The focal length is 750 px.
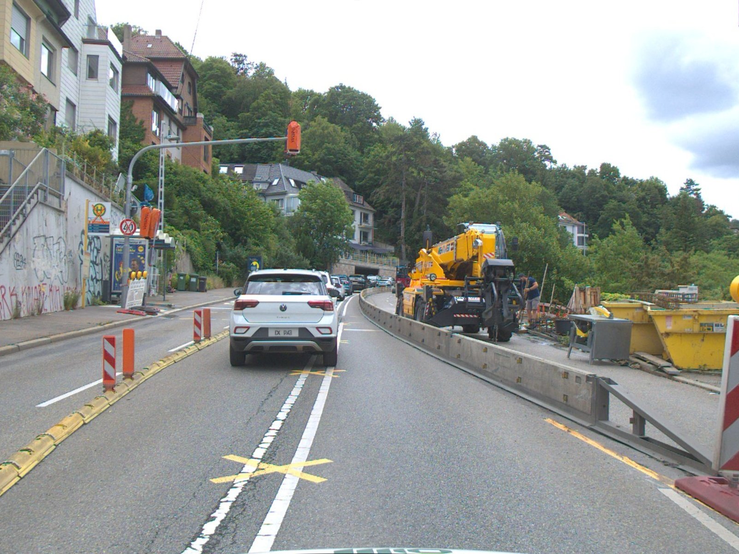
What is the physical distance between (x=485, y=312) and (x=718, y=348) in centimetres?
481

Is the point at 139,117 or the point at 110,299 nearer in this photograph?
the point at 110,299

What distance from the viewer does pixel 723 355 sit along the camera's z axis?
516 inches

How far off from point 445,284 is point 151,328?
7.96m

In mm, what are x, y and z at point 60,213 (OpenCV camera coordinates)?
(-9856, -1947, 23605)

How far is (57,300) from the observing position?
22758 millimetres

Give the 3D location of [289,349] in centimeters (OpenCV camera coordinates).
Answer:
(-123, 106, 1140)

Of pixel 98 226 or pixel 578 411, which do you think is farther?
pixel 98 226

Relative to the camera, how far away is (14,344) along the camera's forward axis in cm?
1436

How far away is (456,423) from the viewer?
7920mm

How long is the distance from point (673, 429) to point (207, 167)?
74795 millimetres

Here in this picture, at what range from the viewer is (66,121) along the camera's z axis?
45.6m

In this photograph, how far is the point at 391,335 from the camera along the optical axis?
1912 centimetres

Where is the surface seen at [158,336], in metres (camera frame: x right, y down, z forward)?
(-5.02, 1.34, 17.66)

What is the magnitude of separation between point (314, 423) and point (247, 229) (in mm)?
59715

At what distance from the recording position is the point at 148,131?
2558 inches

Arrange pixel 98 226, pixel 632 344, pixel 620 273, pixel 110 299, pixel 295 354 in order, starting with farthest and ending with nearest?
pixel 620 273
pixel 110 299
pixel 98 226
pixel 632 344
pixel 295 354

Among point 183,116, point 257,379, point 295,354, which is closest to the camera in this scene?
point 257,379

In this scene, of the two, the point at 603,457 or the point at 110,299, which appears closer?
the point at 603,457

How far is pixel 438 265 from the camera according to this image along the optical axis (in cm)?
2105

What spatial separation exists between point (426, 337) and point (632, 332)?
4119 millimetres

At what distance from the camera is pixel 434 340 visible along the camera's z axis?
49.7 ft

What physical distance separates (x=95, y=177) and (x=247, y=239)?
125 ft
